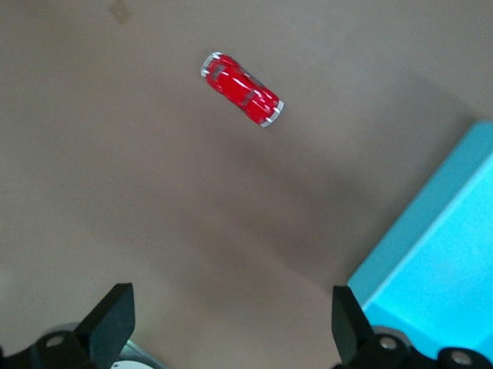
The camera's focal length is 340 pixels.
In the gripper frame, how far must I translate up or down so I'm aligned with the red beetle toy?
You need 132 mm up.

Is the blue box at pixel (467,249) leftward or rightward of the gripper?
I'd say right.

What advance is still needed to bring the fingertips level with the blue box?
302 mm or so.

